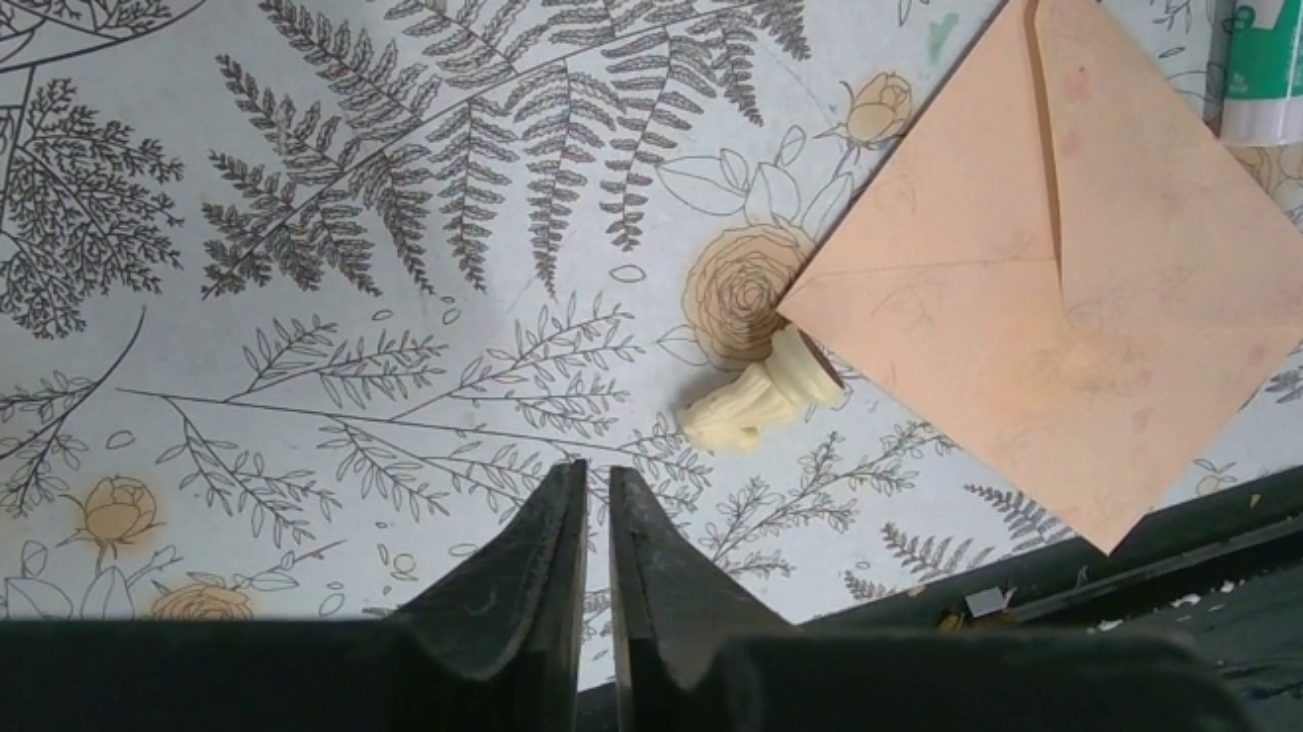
1. Can you tell how far the envelope at pixel [1066, 279] is from the camera?
[A] 491 mm [B] 243 mm
[B] 243 mm
2. What's the grasp width for the envelope at pixel [1066, 279]?
[A] 532 mm [B] 316 mm [C] 188 mm [D] 111 mm
[D] 111 mm
